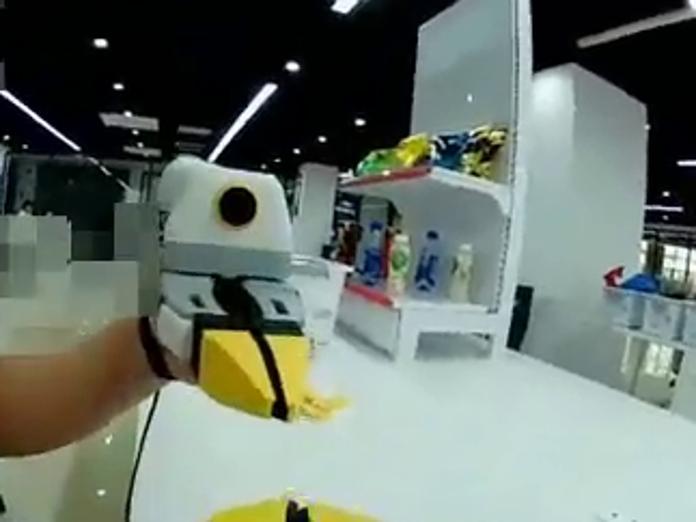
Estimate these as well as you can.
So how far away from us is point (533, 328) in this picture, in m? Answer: About 2.827 metres from the camera.
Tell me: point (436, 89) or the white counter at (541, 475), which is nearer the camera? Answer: Pretty sure it's the white counter at (541, 475).
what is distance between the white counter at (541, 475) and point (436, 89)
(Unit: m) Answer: roughly 1.515 metres
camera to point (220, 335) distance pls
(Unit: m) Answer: It's 0.181 metres away.
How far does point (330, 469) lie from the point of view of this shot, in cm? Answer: It's 59.0 centimetres away.
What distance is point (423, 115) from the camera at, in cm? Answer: Roughly 181.3 centimetres from the viewpoint.
